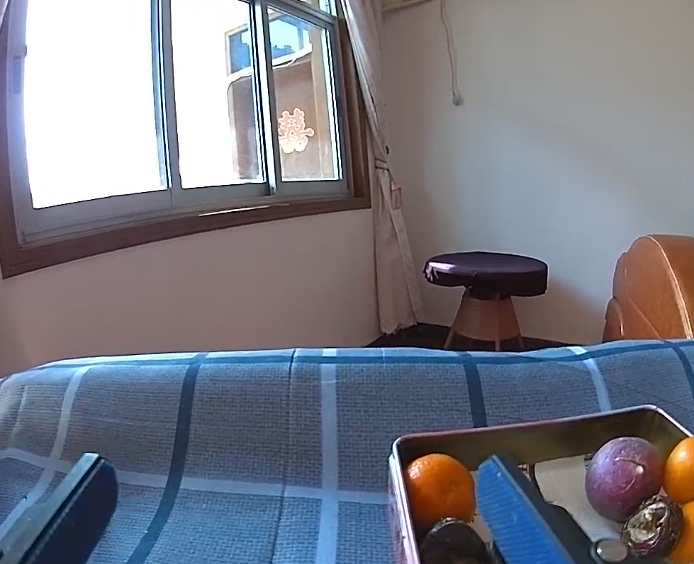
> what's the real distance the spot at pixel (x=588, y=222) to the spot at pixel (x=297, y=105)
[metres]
1.62 metres
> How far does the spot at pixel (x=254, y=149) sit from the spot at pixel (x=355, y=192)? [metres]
0.70 metres
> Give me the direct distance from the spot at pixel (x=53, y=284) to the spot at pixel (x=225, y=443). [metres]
0.95 metres
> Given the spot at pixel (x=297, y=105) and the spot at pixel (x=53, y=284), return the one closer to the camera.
The spot at pixel (x=53, y=284)
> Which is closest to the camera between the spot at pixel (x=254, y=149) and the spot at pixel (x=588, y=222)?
The spot at pixel (x=254, y=149)
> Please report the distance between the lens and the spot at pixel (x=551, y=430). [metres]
0.24 metres
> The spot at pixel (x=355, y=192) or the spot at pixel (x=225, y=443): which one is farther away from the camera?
The spot at pixel (x=355, y=192)
